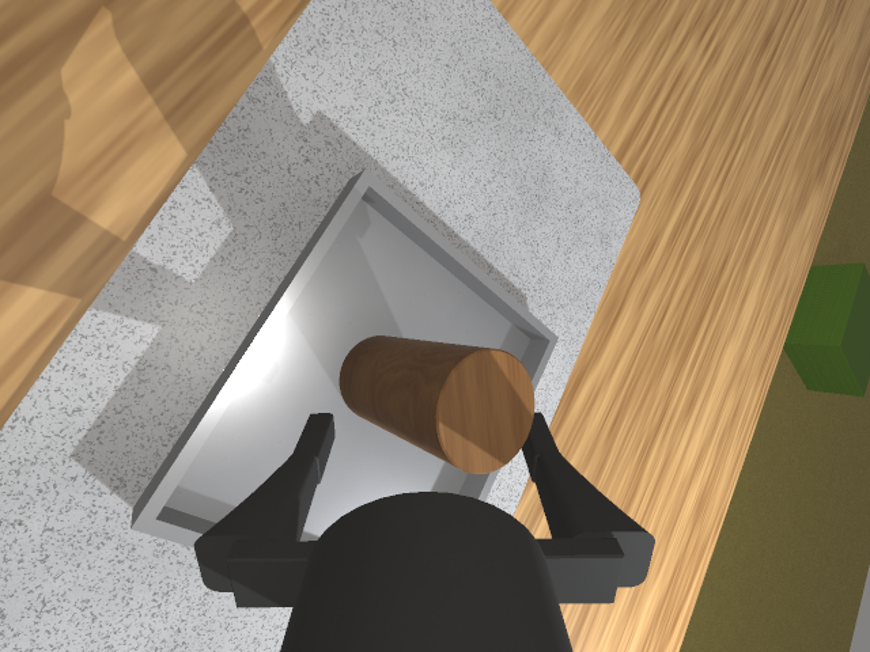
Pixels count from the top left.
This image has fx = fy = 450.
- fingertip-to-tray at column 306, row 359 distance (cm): 5.9
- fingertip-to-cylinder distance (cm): 4.9
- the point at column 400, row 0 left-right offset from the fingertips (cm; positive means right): -1.1
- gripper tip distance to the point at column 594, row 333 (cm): 16.8
